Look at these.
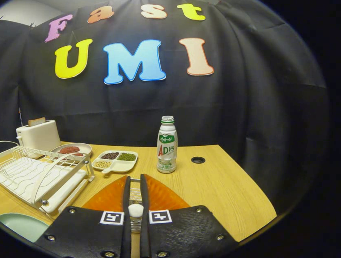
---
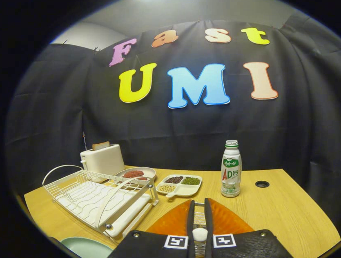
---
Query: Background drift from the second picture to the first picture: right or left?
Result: left
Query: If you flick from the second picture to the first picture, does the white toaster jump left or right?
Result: left
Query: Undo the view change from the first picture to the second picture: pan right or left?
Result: right
